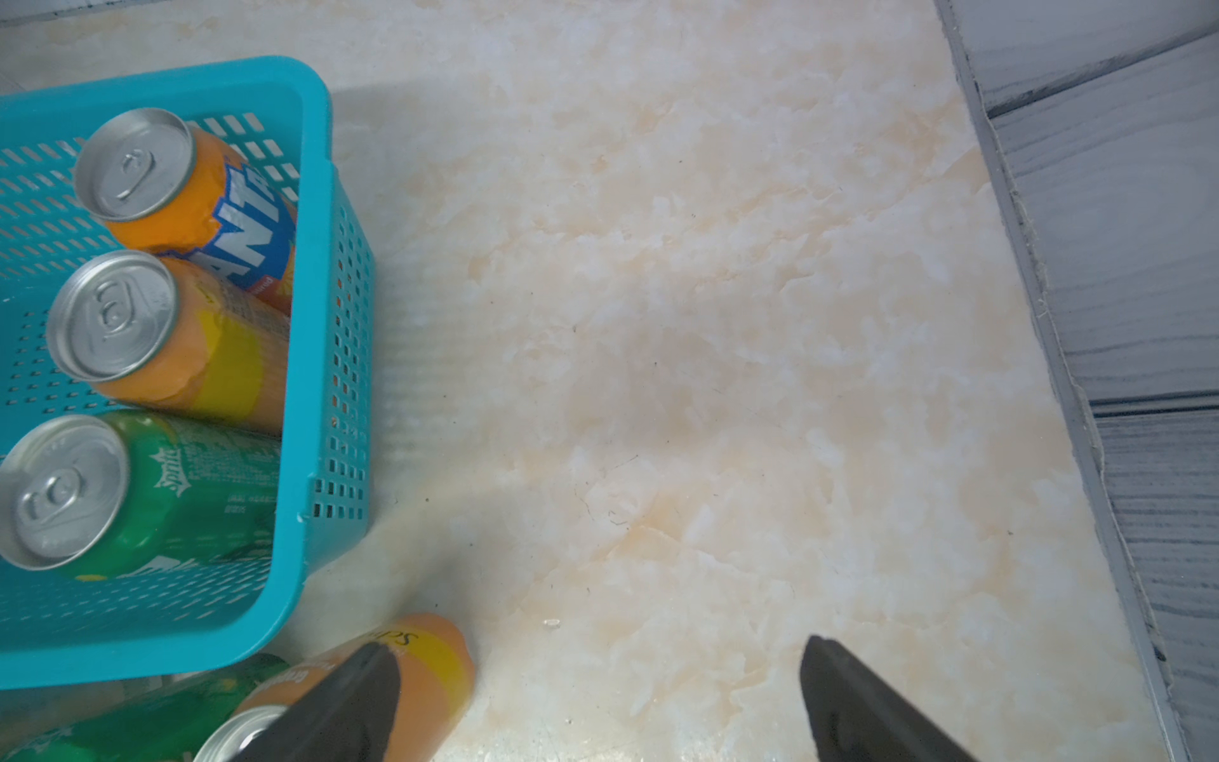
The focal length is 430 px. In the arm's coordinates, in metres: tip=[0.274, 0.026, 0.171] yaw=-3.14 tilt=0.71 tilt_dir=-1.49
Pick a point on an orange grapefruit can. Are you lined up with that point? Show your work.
Orange grapefruit can: pixel (425, 641)
Spot straight below the gripper: (621, 565)
Error right in the image ≈ -0.098 m
Error up in the image ≈ -0.032 m
Image right, in the arm's axes = (cos(yaw), sin(yaw)) = (cos(-3.14), sin(-3.14)) = (-1.000, -0.002)
Image up, in the arm's axes = (-sin(yaw), cos(yaw)) = (0.002, -1.000)
Move = error right × image right + error up × image up = -0.098 × (-1.000, -0.002) + (-0.032) × (0.002, -1.000) = (0.098, 0.032) m
Goal = tip + move = (0.274, 0.026) + (0.098, 0.032) = (0.372, 0.058) m
Distance to move = √(0.098² + 0.032²) = 0.103 m
Lined up (within 0.02 m)? 0.103 ≥ 0.02, so no
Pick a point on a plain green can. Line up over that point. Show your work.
Plain green can: pixel (129, 490)
Spot straight below the gripper: (621, 565)
Error right in the image ≈ -0.182 m
Error up in the image ≈ 0.033 m
Image right, in the arm's axes = (cos(yaw), sin(yaw)) = (cos(-3.14), sin(-3.14)) = (-1.000, -0.002)
Image up, in the arm's axes = (-sin(yaw), cos(yaw)) = (0.002, -1.000)
Move = error right × image right + error up × image up = -0.182 × (-1.000, -0.002) + 0.033 × (0.002, -1.000) = (0.182, -0.033) m
Goal = tip + move = (0.274, 0.026) + (0.182, -0.033) = (0.456, -0.007) m
Distance to move = √(0.182² + (-0.033)²) = 0.185 m
Lined up to begin with (within 0.02 m)? 0.185 ≥ 0.02, so no
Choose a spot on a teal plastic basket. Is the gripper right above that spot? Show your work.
Teal plastic basket: pixel (188, 620)
Spot straight below the gripper: (621, 565)
Error right in the image ≈ -0.174 m
Error up in the image ≈ -0.014 m
Image right, in the arm's axes = (cos(yaw), sin(yaw)) = (cos(-3.14), sin(-3.14)) = (-1.000, -0.002)
Image up, in the arm's axes = (-sin(yaw), cos(yaw)) = (0.002, -1.000)
Move = error right × image right + error up × image up = -0.174 × (-1.000, -0.002) + (-0.014) × (0.002, -1.000) = (0.174, 0.014) m
Goal = tip + move = (0.274, 0.026) + (0.174, 0.014) = (0.448, 0.040) m
Distance to move = √(0.174² + 0.014²) = 0.175 m
Lined up (within 0.02 m)? 0.175 ≥ 0.02, so no
